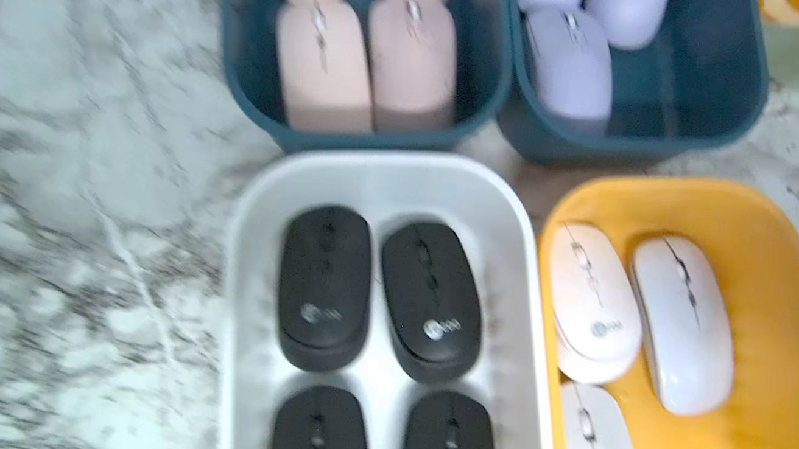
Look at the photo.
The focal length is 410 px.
1. To push the white mouse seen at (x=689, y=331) out of the shot without it ever being centred, should the camera turn left or right?
left
2. Scanning this image left to right, as in English, would you reach the white mouse after or before the centre?
after
